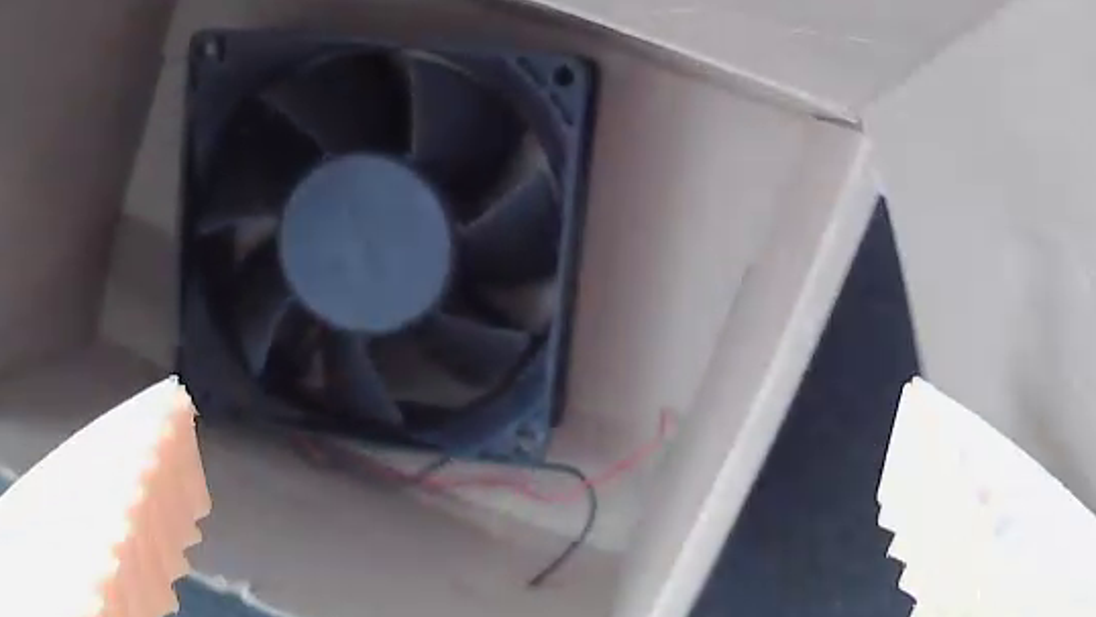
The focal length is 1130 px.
Prompt: Looking at the picture, what's the actual width of the black cooling fan? Report lengths in centimetres.
Response: Approx. 9.3 cm

